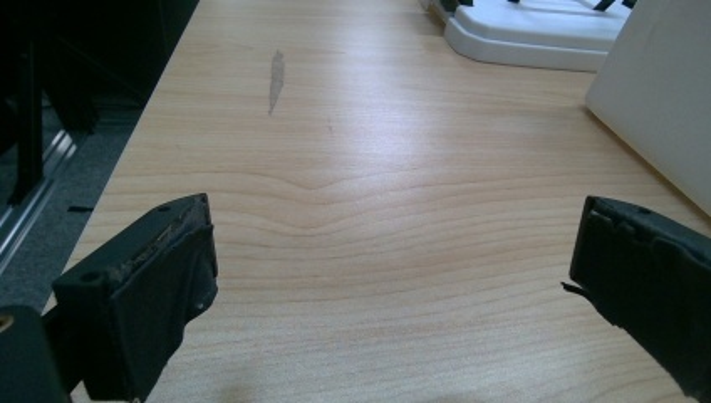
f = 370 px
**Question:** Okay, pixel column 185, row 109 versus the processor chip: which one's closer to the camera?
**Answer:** Not in the image

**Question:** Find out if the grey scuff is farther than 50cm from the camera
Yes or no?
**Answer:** No

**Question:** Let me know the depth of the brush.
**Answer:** Not found

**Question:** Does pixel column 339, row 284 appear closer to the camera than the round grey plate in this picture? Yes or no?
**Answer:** Round grey plate not visible

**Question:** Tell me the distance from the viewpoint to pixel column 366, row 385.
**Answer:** ~11.3cm

